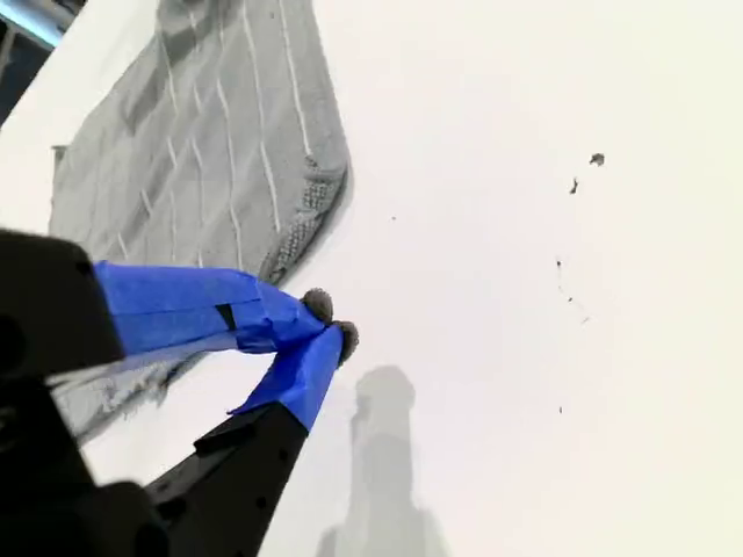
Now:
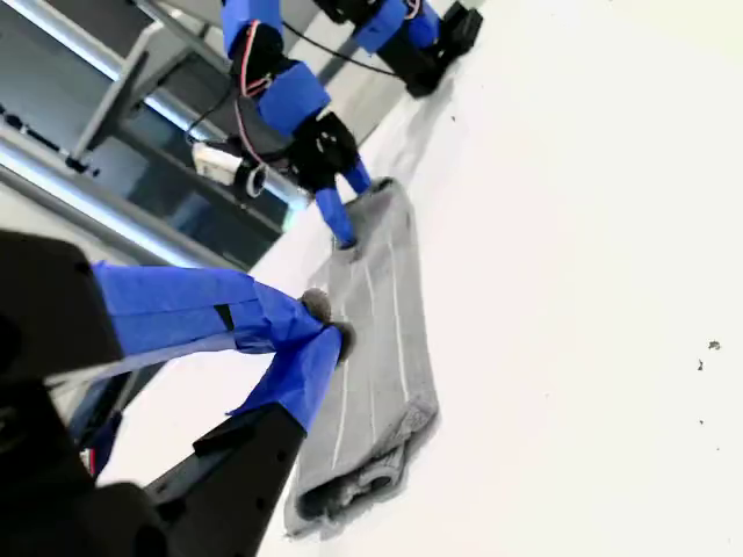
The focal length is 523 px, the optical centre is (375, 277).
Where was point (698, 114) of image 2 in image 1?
out of view
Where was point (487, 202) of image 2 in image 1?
out of view
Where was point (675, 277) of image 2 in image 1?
[580, 67]
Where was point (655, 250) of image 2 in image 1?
[563, 26]
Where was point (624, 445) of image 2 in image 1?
[479, 279]
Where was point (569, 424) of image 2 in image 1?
[424, 251]
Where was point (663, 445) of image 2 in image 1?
[523, 282]
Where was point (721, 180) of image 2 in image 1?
out of view
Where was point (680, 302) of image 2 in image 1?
[580, 101]
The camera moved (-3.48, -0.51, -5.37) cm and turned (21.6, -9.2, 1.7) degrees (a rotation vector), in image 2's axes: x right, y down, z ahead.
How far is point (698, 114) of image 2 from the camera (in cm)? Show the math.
Match in image 1: out of view, so can't triangulate
Depth by eye ≈ 26.5 cm
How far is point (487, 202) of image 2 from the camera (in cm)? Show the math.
Match in image 1: out of view, so can't triangulate
Depth by eye ≈ 37.4 cm
